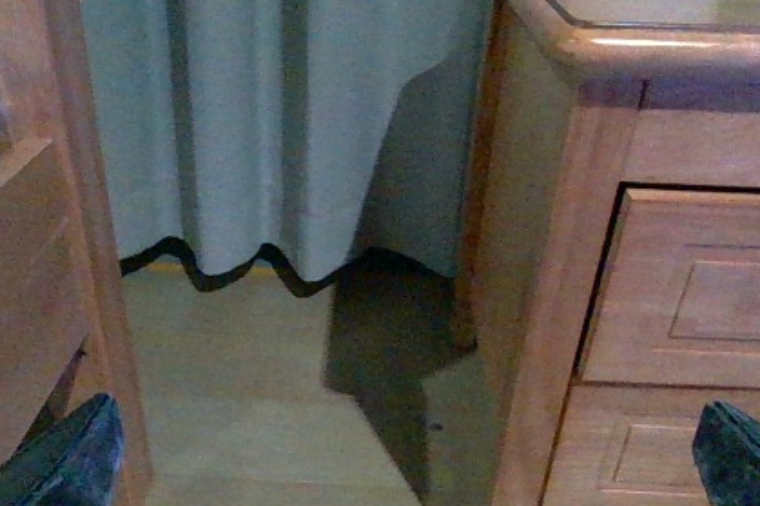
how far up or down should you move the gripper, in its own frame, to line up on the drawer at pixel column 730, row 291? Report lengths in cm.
Down by 16 cm.
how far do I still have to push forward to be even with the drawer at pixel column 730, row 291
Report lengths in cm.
31 cm.
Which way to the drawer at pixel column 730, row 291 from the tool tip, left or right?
Right.
